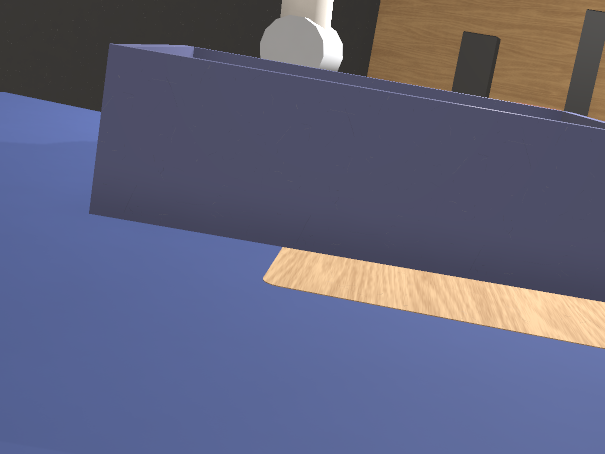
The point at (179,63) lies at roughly twenty-four inches from the camera.
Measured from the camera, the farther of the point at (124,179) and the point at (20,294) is the point at (124,179).
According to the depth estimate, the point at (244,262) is twenty-three inches from the camera.
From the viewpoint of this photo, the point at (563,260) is twenty-five inches away.
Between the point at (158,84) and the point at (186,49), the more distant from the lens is the point at (186,49).
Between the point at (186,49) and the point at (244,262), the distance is thirteen inches.
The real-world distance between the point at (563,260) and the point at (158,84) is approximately twelve inches.
